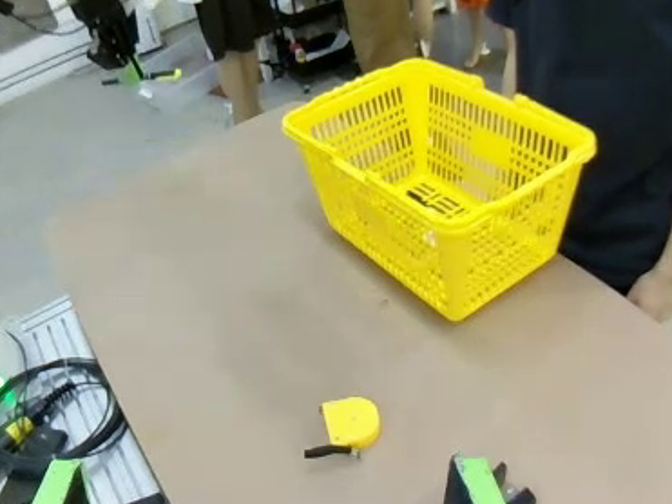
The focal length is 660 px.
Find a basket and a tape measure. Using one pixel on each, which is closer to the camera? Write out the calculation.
Basket: at (442, 184), depth ≈ 104.7 cm
Tape measure: at (350, 421), depth ≈ 71.9 cm
Comparison: 71.9 < 104.7
Answer: tape measure
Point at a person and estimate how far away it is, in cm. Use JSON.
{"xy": [633, 38], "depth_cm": 68.2}
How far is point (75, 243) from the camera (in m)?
1.239
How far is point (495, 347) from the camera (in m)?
0.742
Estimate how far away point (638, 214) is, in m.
0.828
